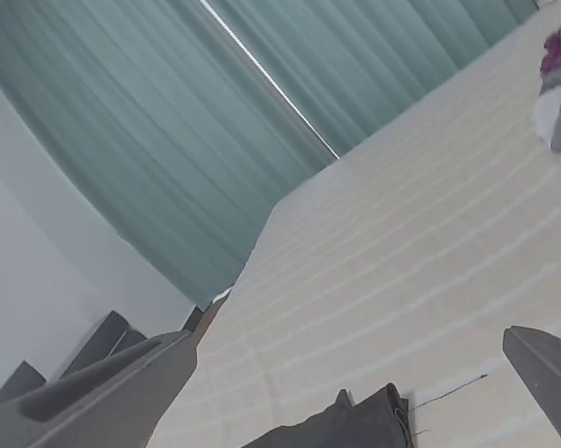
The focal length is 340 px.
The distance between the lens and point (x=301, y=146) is 71.7 inches.
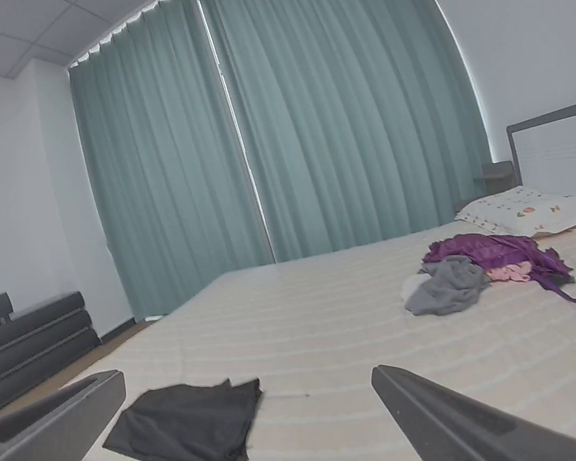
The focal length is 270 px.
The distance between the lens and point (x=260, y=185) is 78.0 inches.
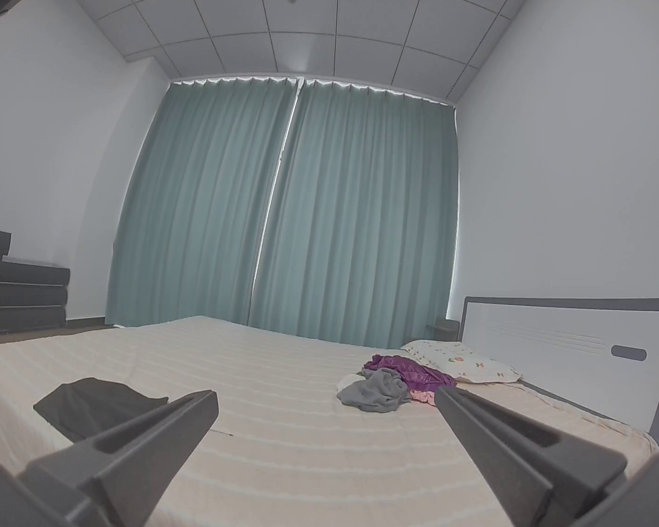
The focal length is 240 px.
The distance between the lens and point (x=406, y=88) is 85.0 inches.
